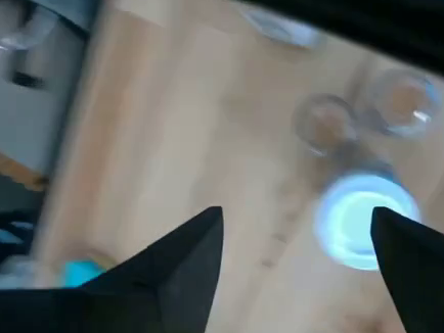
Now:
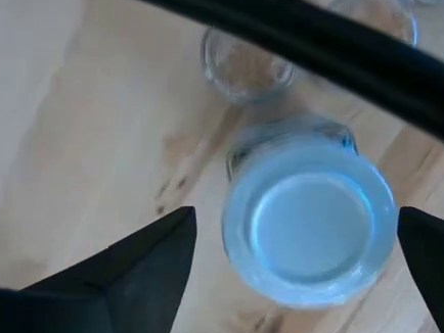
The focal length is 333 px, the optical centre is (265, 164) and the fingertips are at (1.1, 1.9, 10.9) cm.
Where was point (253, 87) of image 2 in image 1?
[330, 145]
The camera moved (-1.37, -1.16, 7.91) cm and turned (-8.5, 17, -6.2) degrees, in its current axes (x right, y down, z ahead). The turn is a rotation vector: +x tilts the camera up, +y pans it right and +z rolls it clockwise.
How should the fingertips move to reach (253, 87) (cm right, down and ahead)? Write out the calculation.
Same point in image 1: (330, 145)
Lens distortion: small
Corrected for the turn = (330, 145) rotated by (8.5, -17, 6.2) degrees = (235, 97)
Parallax in x = 235 - 253 = -18 px
Pixels from centre = 235 - 265 = -30 px
Depth = (focal length × move right - pixels from centre × move ahead) / parallax = (333 × (-1.37) - (-30) × 7.91) / (-18) = (-456.21 - (-237.3)) / (-18) = -218.91 / (-18) = 12.2 cm
Right of the camera = (x - centre x) × depth / focal length = (253 - 265) × 12.2 / 333 = -0.4 cm
Down from the camera = (y - centre y) × depth / focal length = (87 - 164) × 12.2 / 333 = -2.8 cm
Offset = (right, down, depth) - fingertips = (-0.4, -2.8, 12.2) - (1.1, 1.9, 10.9) = (-1.5, -4.7, 1.3) cm
Would the fingertips close on that exact spot? no
